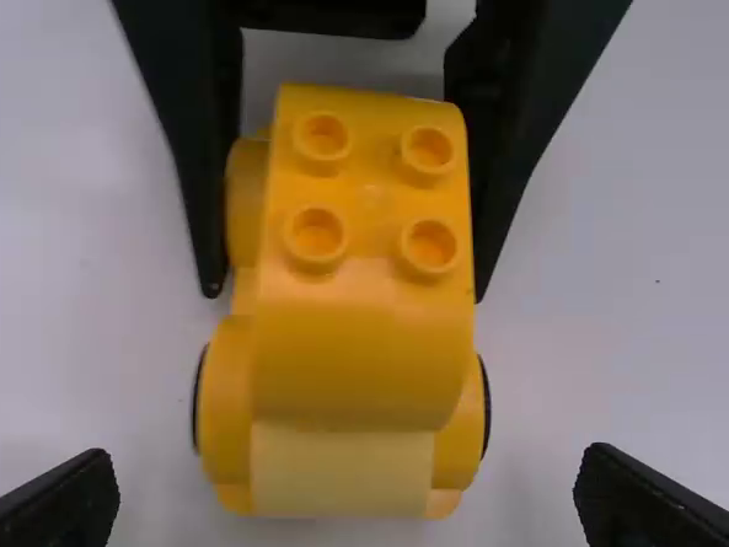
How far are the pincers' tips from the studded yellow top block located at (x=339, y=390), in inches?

Roughly 1.2 inches.

